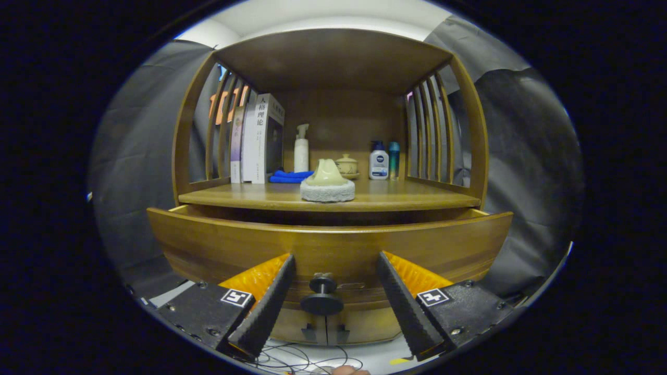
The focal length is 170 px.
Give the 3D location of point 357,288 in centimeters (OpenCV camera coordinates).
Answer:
(2.0, 11.7, 14.5)

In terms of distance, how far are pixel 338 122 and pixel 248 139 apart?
0.962 feet

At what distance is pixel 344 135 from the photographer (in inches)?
20.45

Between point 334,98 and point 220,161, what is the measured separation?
42.5 cm

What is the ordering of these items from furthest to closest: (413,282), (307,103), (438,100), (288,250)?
(307,103) > (438,100) > (288,250) > (413,282)

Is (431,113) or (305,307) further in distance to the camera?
(431,113)

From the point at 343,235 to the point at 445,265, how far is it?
0.14 m

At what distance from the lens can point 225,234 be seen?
132 millimetres

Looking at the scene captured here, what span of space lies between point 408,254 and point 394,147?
0.44 meters

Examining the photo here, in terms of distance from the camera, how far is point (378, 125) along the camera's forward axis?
515 millimetres

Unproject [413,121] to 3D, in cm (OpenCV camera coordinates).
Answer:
(24.3, -25.6, 46.0)

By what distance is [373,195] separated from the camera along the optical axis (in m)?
0.26

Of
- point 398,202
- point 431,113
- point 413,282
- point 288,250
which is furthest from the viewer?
point 431,113

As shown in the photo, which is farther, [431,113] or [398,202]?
[431,113]

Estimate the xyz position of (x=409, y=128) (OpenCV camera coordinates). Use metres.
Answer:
(0.237, -0.236, 0.490)

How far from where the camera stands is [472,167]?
0.23 metres

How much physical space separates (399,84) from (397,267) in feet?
1.85

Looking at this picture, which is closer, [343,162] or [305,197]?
[305,197]

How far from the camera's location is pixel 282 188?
30.9 centimetres

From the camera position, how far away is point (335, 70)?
35.1cm

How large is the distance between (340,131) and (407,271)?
1.657ft

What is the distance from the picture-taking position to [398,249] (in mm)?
141

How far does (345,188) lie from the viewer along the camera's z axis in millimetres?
202
